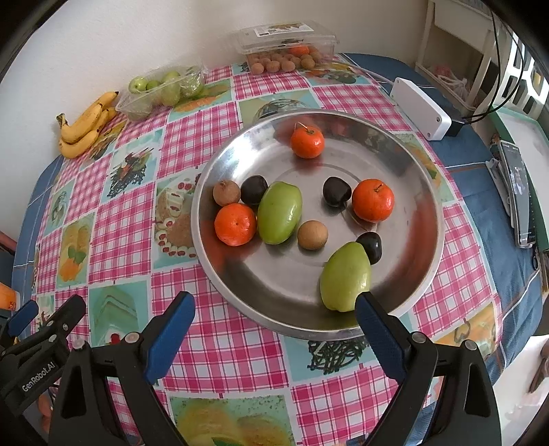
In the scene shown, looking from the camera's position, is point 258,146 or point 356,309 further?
point 258,146

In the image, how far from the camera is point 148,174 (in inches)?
9.74

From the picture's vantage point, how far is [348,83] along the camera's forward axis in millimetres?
276

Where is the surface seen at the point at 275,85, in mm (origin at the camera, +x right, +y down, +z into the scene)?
(2, -250, 285)

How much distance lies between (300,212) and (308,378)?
140mm

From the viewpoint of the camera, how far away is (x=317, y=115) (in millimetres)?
211

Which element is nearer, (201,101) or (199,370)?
(199,370)

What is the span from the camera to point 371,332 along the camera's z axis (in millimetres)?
83

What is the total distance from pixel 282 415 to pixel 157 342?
0.138 m

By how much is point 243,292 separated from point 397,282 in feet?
0.422

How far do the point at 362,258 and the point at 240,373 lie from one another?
0.451ft

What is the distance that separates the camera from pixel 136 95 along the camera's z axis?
0.294 metres

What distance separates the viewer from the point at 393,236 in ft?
0.585

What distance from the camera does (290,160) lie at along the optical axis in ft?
0.733

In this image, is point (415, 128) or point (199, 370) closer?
point (199, 370)

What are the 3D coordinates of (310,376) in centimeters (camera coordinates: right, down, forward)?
(3.0, 11.5, 14.2)

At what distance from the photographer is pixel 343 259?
14.8 centimetres

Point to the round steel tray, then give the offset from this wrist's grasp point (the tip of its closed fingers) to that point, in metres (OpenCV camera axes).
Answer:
(425, 191), offset (0.149, -0.080, 0.035)
